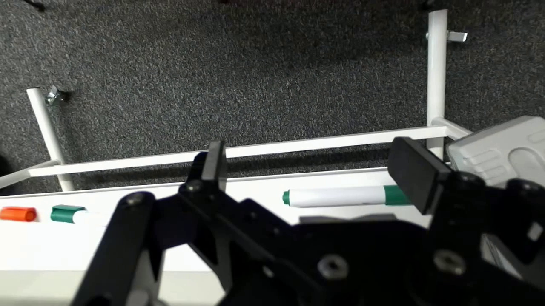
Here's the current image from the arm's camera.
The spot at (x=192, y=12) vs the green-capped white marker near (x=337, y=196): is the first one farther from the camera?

yes

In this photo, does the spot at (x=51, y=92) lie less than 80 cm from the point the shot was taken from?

no

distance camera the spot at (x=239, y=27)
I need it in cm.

around 90.5 cm

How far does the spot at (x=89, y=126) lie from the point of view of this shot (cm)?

around 112.1 cm

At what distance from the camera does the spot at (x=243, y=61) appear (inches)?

around 36.7 in

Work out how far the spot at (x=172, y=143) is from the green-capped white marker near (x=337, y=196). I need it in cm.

around 89.7 cm

